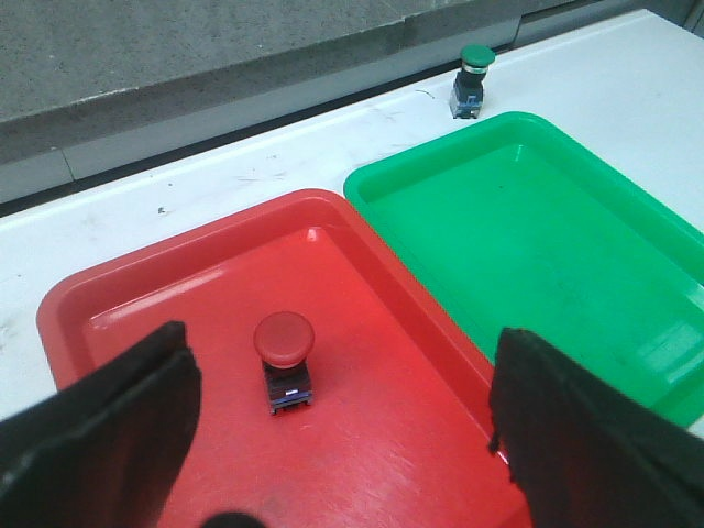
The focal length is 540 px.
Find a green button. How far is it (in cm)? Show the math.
Pixel: (477, 55)
Opposite edges: (461, 56), (494, 56)
Size in pixels = 494 - 461 = 33 px
Physical size: about 3.7 cm
Depth = focal length * physical size / size in pixels = 540 * 3.7 / 33 = 60.5 cm
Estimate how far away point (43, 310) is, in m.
0.387
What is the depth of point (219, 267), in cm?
46.2
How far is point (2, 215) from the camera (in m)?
0.493
